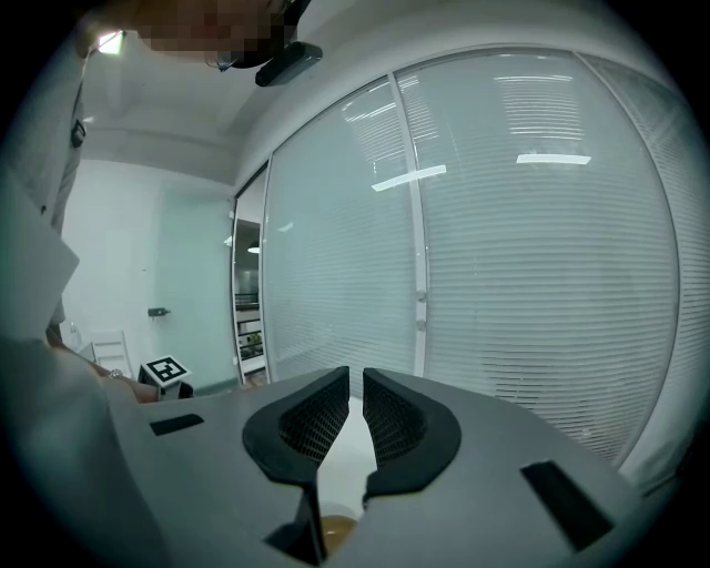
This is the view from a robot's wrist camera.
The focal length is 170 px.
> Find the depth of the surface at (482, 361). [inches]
Close to 17 inches.
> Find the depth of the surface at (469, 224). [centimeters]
About 46 centimeters from the camera.
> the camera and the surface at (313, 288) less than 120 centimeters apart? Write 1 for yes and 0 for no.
1
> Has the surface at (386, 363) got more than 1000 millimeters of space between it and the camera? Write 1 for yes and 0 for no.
0
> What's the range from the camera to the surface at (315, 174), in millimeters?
841 millimeters.
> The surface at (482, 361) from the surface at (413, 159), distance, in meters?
That's roughly 0.76 meters.
